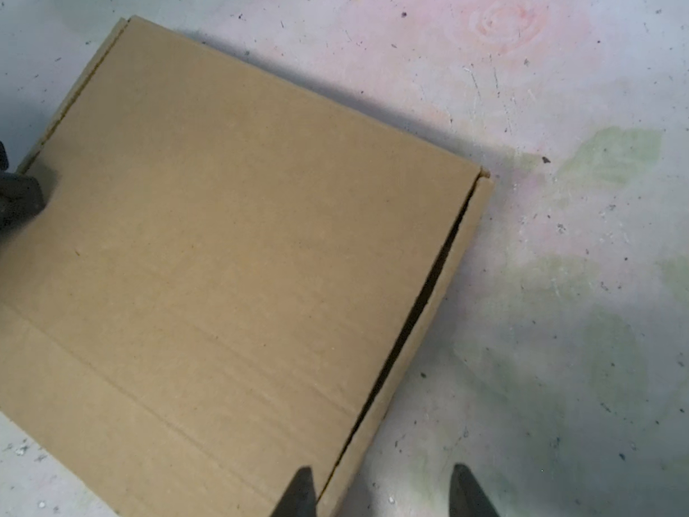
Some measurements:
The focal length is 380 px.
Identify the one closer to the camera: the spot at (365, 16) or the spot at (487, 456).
The spot at (487, 456).
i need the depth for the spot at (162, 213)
17 centimeters.
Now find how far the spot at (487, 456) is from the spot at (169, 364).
14 centimeters.
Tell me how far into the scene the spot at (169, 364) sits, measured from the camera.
16 centimeters.
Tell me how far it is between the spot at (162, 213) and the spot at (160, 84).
6 centimeters.
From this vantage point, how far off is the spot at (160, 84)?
19 centimeters.
